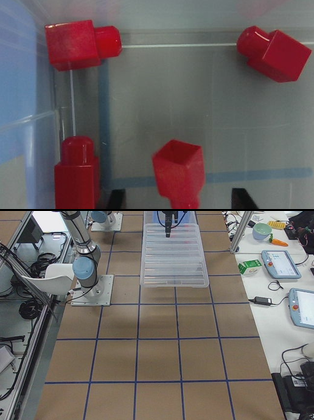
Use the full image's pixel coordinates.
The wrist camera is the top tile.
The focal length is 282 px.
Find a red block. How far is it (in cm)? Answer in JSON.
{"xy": [178, 177], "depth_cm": 21.8}
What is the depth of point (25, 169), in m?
0.205
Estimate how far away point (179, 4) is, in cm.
20.6
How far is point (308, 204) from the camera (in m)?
0.282
